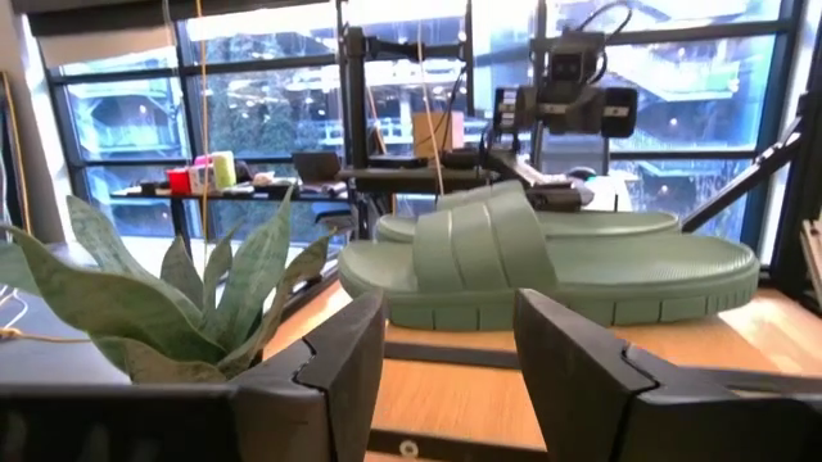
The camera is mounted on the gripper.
For the fingers to point right at the potted plant, the wrist-cam view says move down.
Looking down the gripper's axis, the fingertips are behind the potted plant by 10.4 cm.
The approach depth from the fingertips to the green slide at x=655, y=277 is about 11.7 cm.
The lateral move that lines the hand up with the potted plant is 14.7 cm to the left.
Taken left-right from the claw, the green slide at x=655, y=277 is located 12.6 cm to the right.
